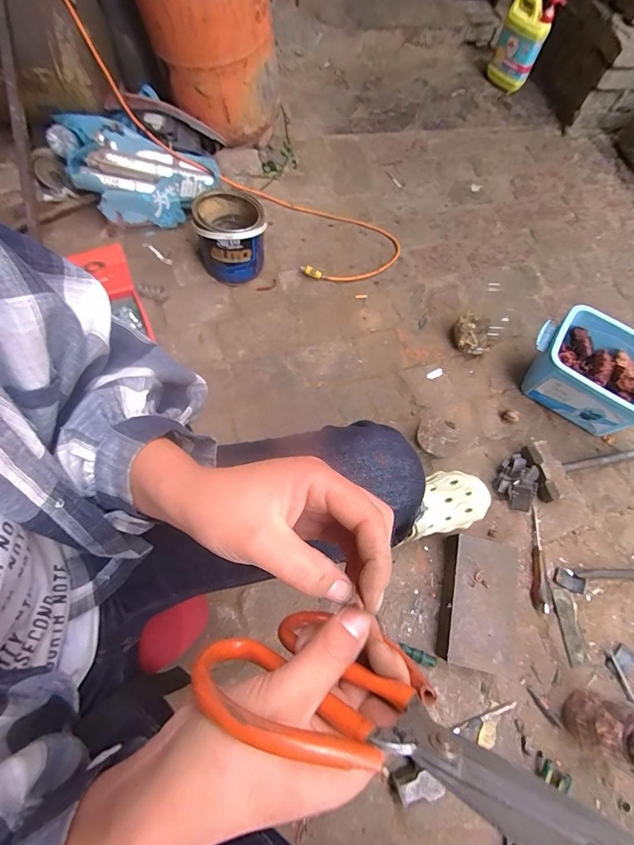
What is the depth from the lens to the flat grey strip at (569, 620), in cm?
70.7
